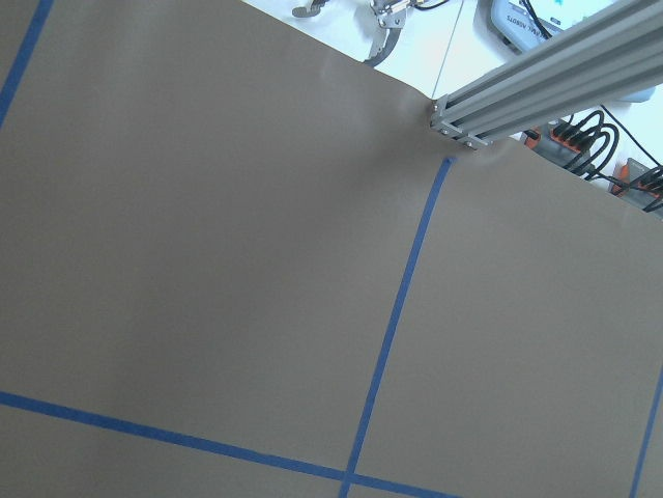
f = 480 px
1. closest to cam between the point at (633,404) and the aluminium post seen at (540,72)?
the aluminium post seen at (540,72)
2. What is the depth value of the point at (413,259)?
51.3 cm
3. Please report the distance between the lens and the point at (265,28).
46.2 cm
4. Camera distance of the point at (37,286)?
40.1 cm
